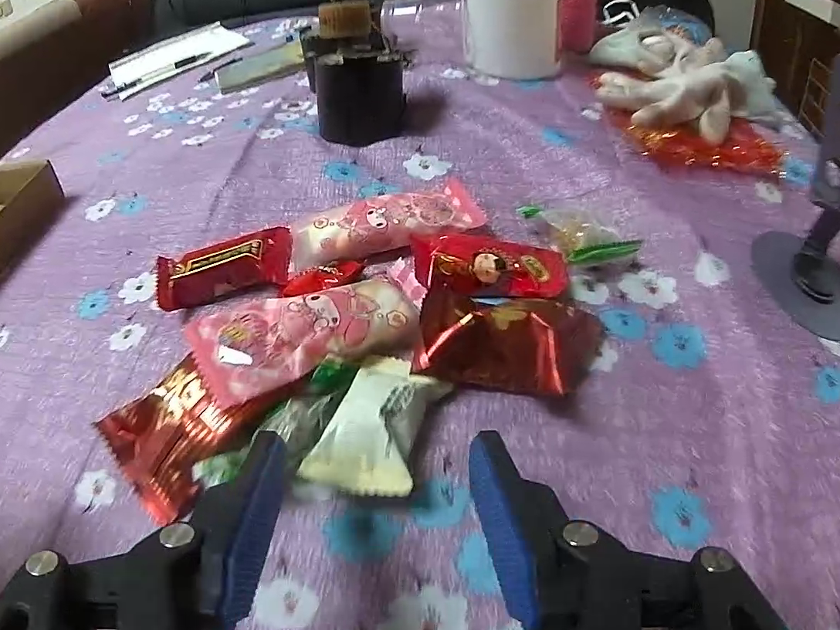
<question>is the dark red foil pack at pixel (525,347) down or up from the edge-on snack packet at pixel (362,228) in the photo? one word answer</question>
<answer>Down</answer>
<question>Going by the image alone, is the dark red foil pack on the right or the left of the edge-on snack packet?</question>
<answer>Right</answer>
